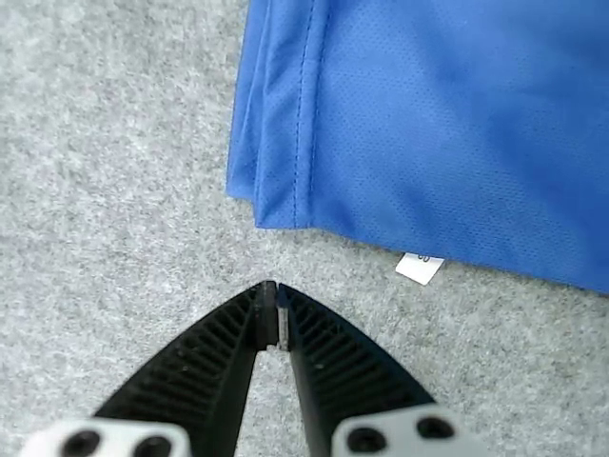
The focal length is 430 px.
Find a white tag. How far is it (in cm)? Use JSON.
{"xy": [419, 268], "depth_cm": 15.9}
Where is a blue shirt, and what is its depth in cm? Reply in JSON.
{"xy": [428, 125], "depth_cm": 13.9}
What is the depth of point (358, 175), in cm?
14.4
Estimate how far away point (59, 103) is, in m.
0.154
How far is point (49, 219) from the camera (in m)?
0.166
